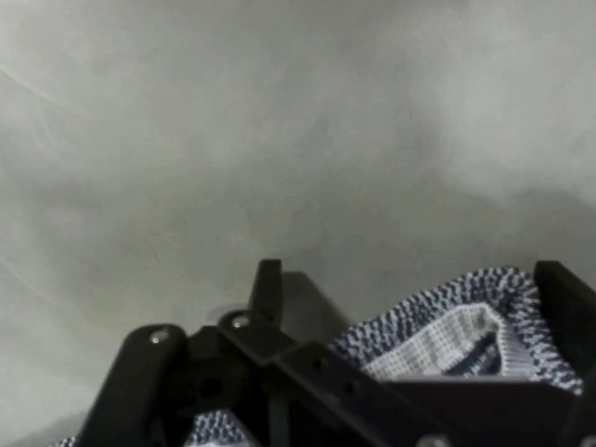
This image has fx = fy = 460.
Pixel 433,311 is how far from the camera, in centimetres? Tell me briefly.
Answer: The camera is separated from pixel 433,311 by 15.7 cm.
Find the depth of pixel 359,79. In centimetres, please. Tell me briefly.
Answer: Pixel 359,79 appears at a camera distance of 16.0 cm.
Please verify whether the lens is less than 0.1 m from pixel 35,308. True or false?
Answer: false
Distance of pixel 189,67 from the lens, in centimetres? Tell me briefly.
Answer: Pixel 189,67 is at a depth of 16.3 cm.
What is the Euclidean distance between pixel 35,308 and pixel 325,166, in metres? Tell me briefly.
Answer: The distance separating pixel 35,308 and pixel 325,166 is roughly 0.121 m.
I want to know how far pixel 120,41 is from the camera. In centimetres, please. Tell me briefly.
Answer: The depth of pixel 120,41 is 16.3 cm.
